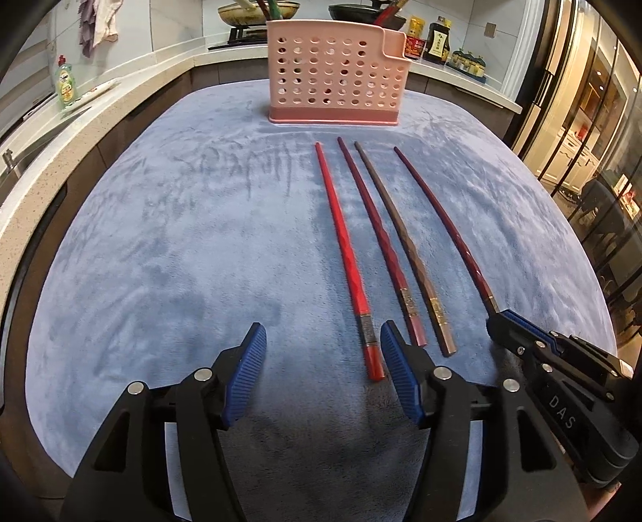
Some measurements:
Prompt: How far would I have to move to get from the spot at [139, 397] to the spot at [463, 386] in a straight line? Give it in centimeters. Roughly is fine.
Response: about 11 cm

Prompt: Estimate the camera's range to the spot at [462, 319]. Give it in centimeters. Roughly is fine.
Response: about 15 cm

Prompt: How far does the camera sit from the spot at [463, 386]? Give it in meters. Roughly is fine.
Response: about 0.07 m

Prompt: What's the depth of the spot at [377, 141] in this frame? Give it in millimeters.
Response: about 271 mm

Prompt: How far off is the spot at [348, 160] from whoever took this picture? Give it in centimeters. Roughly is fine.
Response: about 24 cm

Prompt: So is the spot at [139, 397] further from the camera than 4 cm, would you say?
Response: yep

